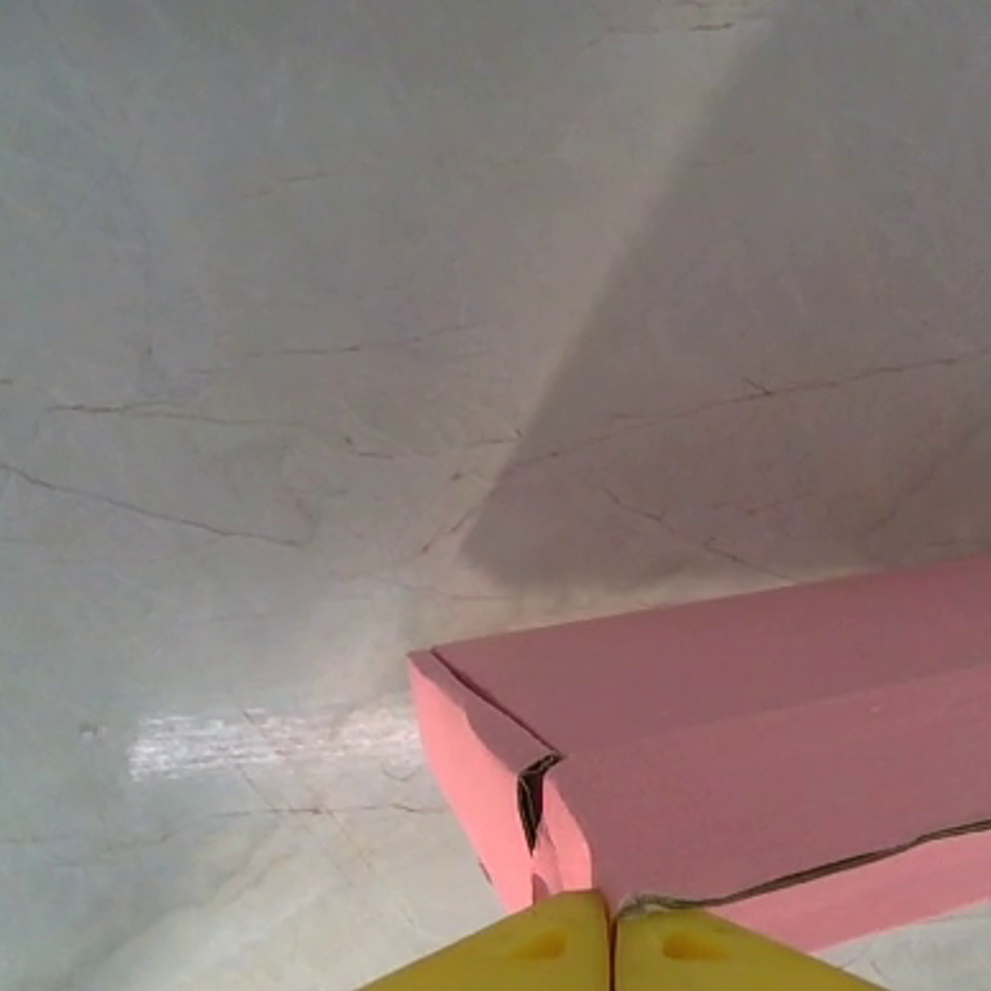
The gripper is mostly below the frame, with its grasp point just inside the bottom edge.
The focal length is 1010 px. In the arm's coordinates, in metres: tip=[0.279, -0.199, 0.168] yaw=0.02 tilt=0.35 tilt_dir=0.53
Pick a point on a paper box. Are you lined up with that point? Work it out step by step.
Paper box: pixel (843, 759)
Going straight down, the gripper lands at: (567, 858)
Error right in the image ≈ 0.034 m
Error up in the image ≈ 0.004 m
Image right, in the arm's axes = (cos(yaw), sin(yaw)) = (cos(0.02), sin(0.02)) = (1.000, 0.020)
Image up, in the arm's axes = (-sin(yaw), cos(yaw)) = (-0.020, 1.000)
Move = error right * image right + error up * image up = 0.034 * (1.000, 0.020) + 0.004 * (-0.020, 1.000) = (0.034, 0.005) m
Target = tip + move = (0.279, -0.199) + (0.034, 0.005) = (0.313, -0.194) m
Distance to move = sqrt(0.034^2 + 0.005^2) = 0.034 m
Lined up (within 0.02 m)? 0.034 >= 0.02, so no
